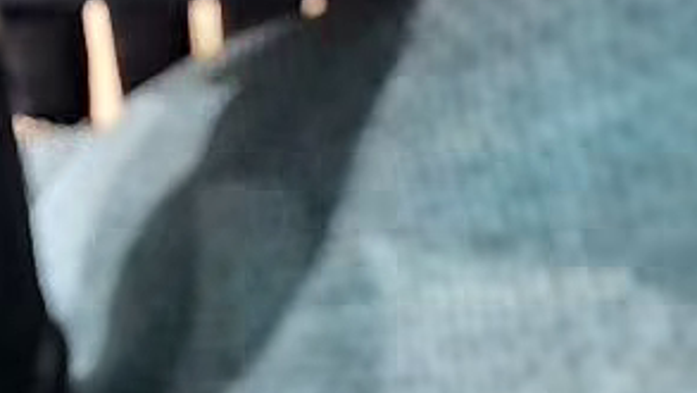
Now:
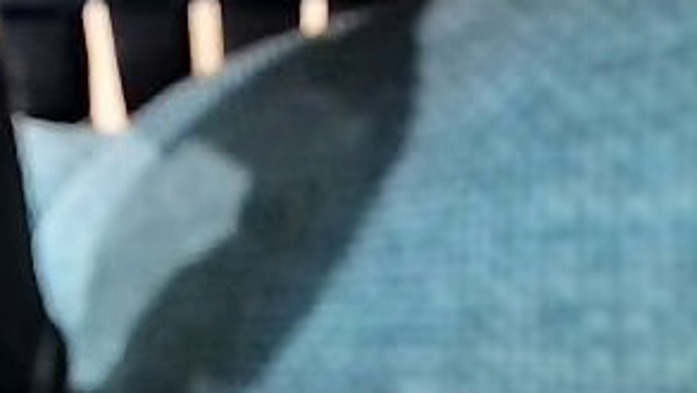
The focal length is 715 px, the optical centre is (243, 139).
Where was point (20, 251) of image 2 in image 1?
on the gripper
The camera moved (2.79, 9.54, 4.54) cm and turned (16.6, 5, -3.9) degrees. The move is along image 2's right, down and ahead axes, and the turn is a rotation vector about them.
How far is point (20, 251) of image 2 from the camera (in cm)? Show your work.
Match in image 1: it moves with the camera, so can't triangulate
Depth ≈ 7.5 cm
